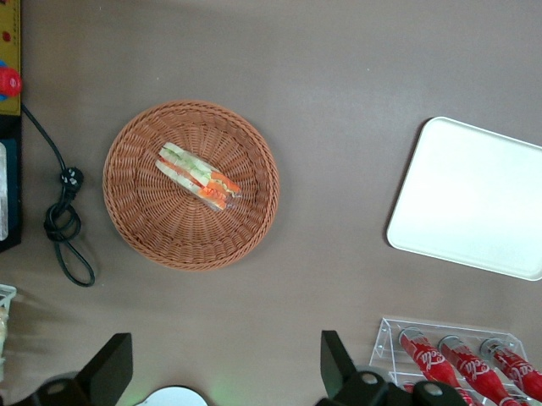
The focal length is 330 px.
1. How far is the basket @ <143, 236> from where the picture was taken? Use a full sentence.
In camera coordinates, the basket @ <143, 236> has a depth of 58.2 centimetres.
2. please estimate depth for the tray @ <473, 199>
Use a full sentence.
The estimated depth of the tray @ <473, 199> from the camera is 65.6 centimetres.
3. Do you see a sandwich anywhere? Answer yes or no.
yes
